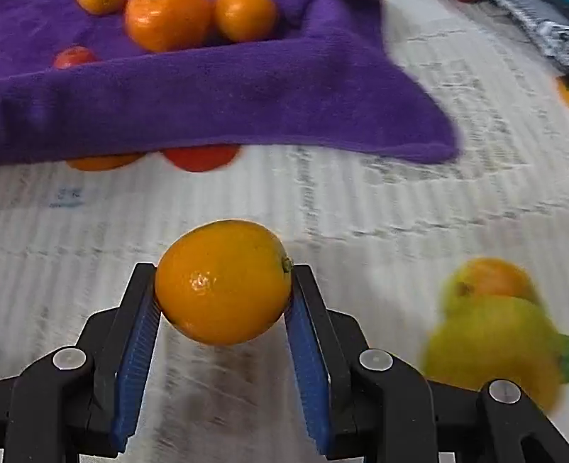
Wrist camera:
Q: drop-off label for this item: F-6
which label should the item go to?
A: F-6
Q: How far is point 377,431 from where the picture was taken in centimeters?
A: 7.0
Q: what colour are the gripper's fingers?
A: black, with blue inner parts
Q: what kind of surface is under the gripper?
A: It's a pale, whitish surface with faint grey markings and some colourful printed-looking patches.
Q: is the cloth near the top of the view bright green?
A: No, the cloth near the top is purple.
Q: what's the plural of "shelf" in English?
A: The plural of "shelf" is "shelves".
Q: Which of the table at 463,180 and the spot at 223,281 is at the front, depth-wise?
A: spot at 223,281
